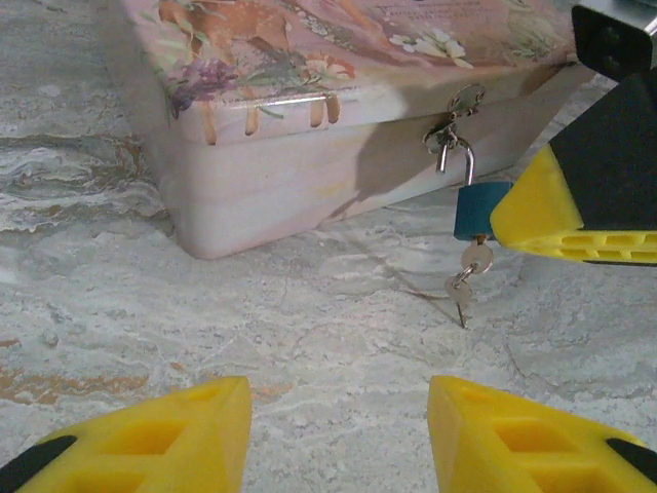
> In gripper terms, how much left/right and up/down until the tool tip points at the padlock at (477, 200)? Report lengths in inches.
2.4 inches right, 0.5 inches up.
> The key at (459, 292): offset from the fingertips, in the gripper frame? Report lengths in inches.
2.5 inches right, 1.6 inches down, 4.4 inches forward.
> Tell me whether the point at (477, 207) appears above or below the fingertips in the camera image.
Above.
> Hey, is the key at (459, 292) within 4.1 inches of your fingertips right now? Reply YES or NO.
NO.
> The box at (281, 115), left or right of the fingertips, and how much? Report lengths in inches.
0.8 inches left.
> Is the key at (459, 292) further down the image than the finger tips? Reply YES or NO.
NO.
